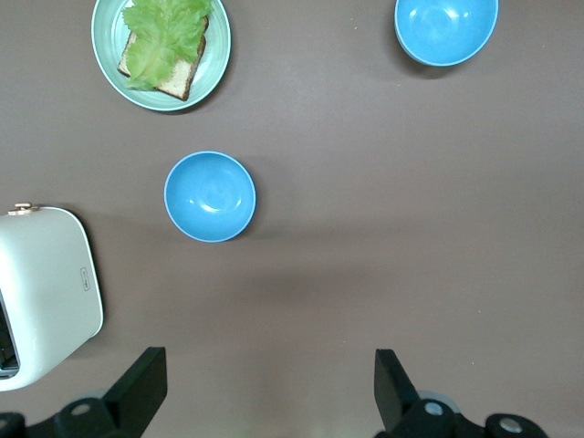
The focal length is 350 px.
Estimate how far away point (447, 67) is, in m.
0.525
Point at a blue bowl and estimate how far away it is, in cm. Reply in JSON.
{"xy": [210, 191], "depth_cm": 55.8}
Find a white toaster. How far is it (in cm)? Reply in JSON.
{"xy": [51, 309], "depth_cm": 48.4}
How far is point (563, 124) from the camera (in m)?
0.537
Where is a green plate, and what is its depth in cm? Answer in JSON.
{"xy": [110, 32], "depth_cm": 51.0}
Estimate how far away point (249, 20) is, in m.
0.517
